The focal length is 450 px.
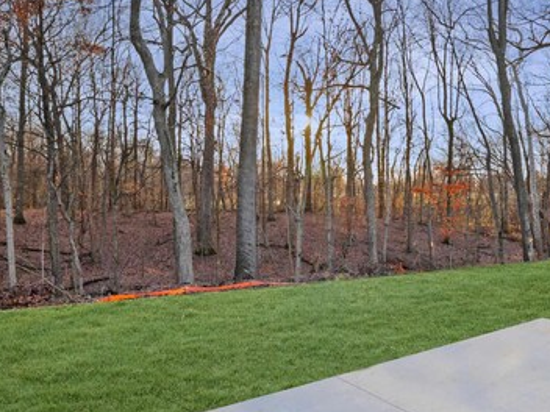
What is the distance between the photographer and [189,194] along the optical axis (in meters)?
22.7

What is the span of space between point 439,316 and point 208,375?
6.36 feet

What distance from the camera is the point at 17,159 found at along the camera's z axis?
1585cm

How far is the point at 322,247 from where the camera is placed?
1539 centimetres

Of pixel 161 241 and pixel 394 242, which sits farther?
pixel 394 242

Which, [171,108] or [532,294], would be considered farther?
[171,108]

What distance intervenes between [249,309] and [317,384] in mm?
1856

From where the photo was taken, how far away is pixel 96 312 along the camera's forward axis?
4241mm

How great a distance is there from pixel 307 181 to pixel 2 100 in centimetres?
1029

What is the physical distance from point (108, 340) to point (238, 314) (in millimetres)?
1035

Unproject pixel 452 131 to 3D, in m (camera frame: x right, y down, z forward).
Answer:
(6.21, -2.58, 15.05)

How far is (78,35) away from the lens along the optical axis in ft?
36.9

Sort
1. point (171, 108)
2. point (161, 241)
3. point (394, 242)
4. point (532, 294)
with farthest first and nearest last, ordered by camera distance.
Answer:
1. point (394, 242)
2. point (161, 241)
3. point (171, 108)
4. point (532, 294)

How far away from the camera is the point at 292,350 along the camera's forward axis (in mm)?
2942

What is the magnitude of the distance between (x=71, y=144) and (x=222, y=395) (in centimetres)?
1130

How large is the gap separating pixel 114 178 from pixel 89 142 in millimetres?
3187

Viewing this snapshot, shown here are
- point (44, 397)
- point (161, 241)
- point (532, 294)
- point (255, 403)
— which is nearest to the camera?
point (255, 403)

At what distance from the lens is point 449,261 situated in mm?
15157

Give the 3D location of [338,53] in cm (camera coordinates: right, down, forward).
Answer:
(226, -534, 1551)

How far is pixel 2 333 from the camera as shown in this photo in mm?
3708

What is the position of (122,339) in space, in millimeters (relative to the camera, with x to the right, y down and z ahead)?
(-1081, 964, 3377)

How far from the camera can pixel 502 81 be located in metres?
8.63
